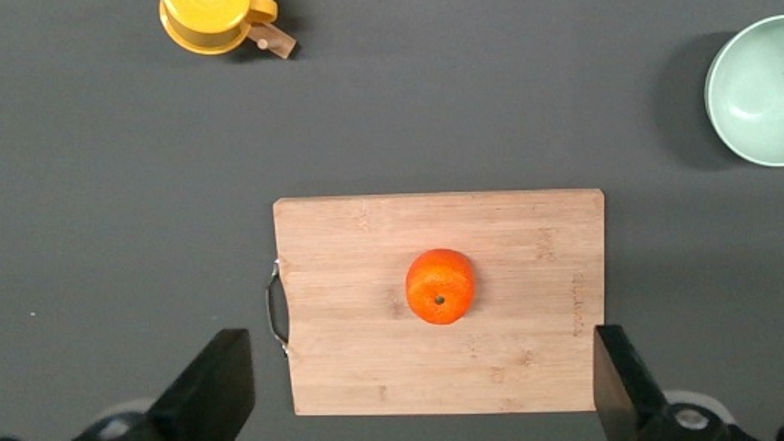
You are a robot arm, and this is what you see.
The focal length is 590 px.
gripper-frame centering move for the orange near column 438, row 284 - left 0.012m, down 0.098m
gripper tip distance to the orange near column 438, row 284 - 0.376m
